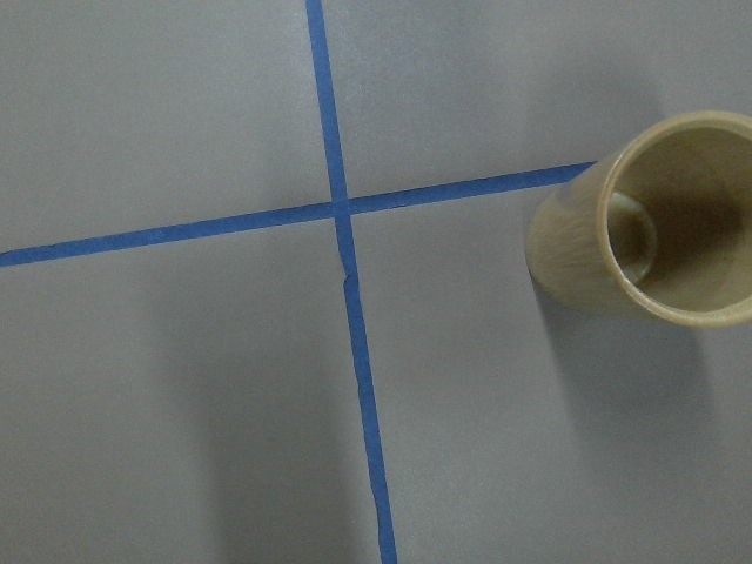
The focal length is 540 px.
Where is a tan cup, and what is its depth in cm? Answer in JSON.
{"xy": [646, 235], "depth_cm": 32.3}
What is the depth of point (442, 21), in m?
0.339
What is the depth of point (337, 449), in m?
0.341
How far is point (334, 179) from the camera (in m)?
0.342
